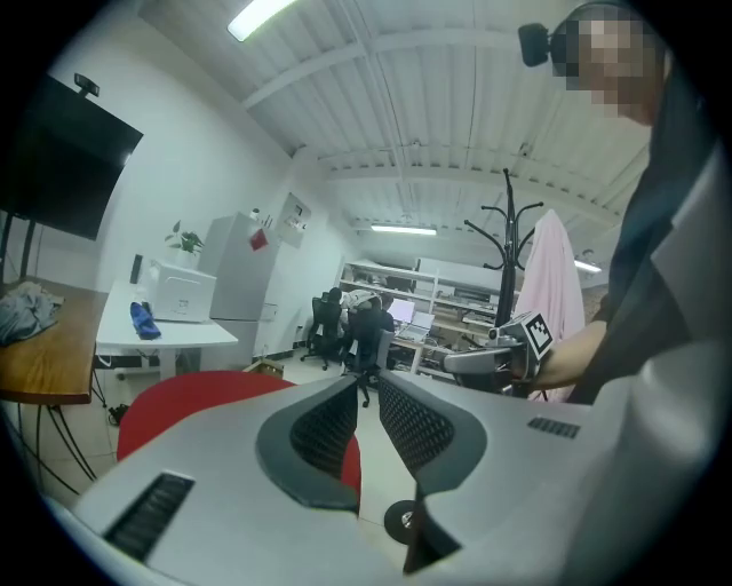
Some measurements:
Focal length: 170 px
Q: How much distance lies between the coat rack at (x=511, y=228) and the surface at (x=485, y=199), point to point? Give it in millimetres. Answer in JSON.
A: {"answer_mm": 2061}
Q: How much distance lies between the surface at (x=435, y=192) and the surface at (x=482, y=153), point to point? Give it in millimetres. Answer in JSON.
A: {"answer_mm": 906}
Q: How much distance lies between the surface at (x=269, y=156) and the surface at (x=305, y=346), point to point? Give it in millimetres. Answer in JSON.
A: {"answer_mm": 2800}
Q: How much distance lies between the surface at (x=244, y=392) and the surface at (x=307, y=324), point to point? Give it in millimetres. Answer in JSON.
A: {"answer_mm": 2336}
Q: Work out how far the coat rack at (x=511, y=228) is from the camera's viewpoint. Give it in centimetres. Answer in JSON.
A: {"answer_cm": 53.8}
